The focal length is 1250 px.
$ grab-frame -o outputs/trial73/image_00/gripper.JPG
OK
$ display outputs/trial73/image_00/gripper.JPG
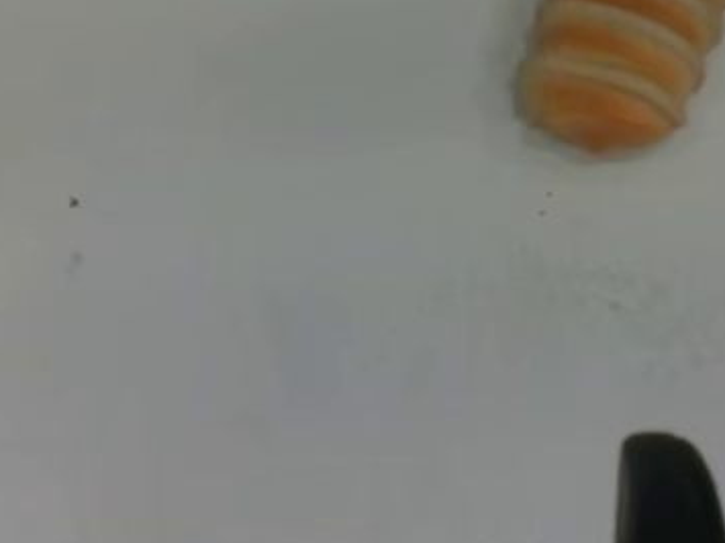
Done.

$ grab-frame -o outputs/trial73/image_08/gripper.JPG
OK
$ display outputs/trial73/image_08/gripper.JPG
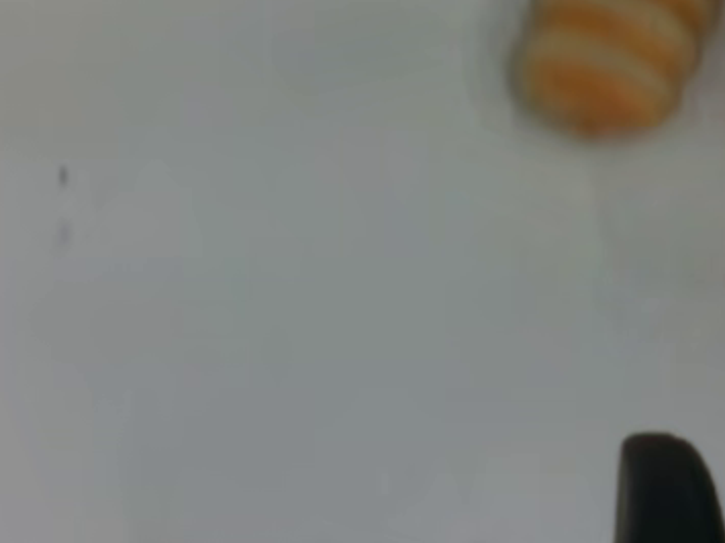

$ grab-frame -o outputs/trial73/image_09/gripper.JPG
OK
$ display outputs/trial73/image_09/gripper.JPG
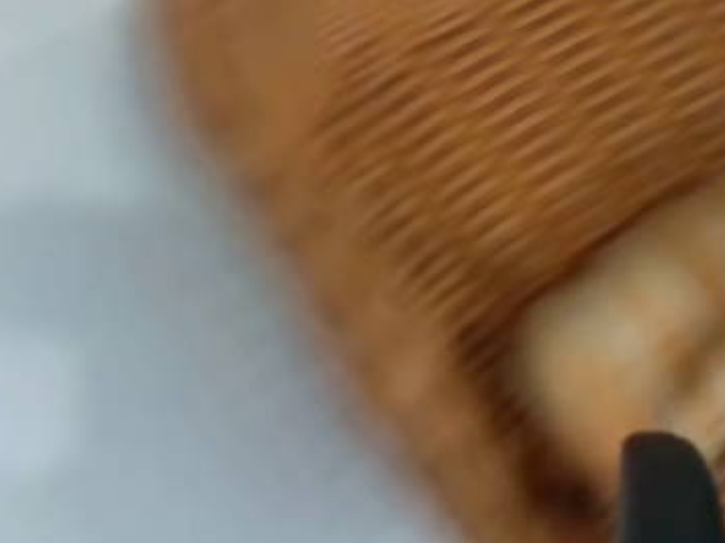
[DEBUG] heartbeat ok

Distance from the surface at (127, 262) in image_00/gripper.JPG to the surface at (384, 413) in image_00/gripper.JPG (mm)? 106 mm
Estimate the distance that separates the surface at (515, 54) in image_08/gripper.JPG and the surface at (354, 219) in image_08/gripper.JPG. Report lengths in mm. 89 mm
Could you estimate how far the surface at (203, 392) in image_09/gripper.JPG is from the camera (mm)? 325 mm
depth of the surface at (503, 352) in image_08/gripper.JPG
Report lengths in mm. 438 mm
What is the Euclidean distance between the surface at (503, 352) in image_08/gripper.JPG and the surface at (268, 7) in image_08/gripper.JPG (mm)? 156 mm
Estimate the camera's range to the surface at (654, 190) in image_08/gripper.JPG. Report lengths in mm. 453 mm
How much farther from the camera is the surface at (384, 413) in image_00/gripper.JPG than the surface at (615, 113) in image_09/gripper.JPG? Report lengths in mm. 104 mm
